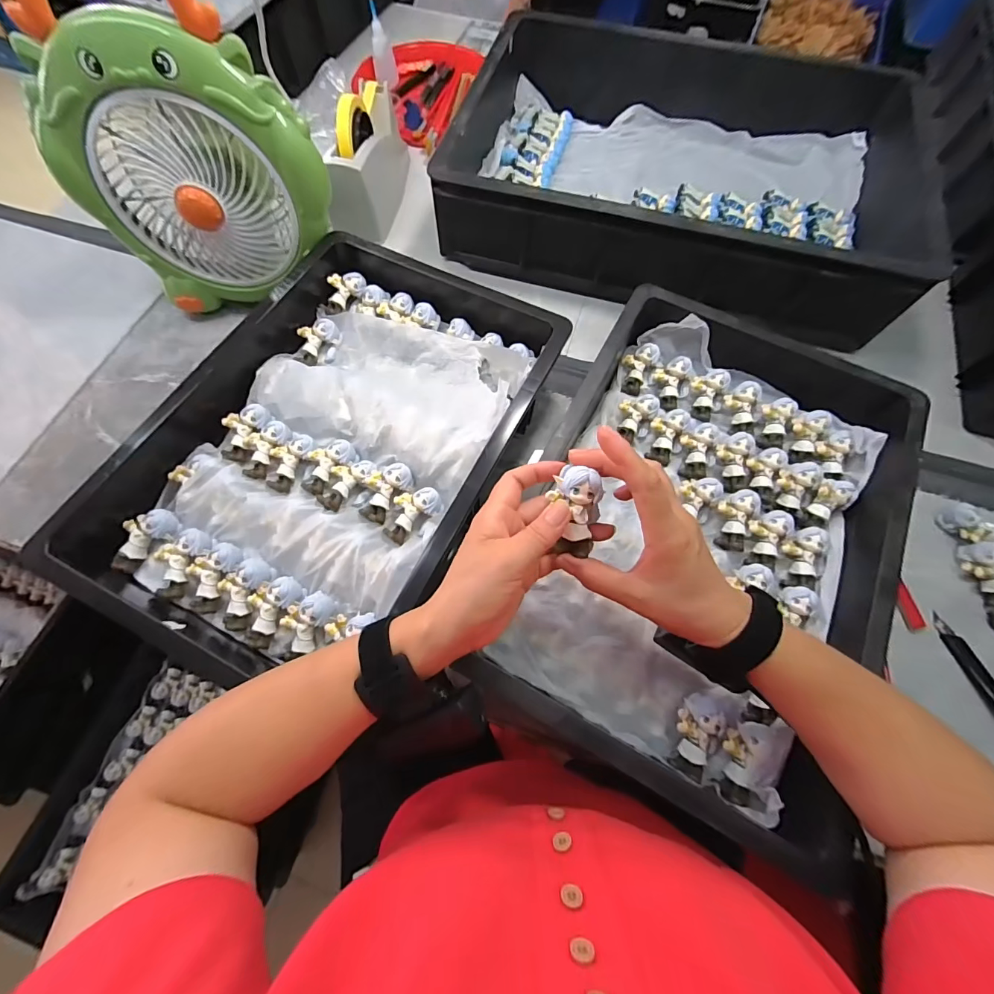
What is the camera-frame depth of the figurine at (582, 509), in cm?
29.5
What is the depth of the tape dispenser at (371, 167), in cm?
60.6
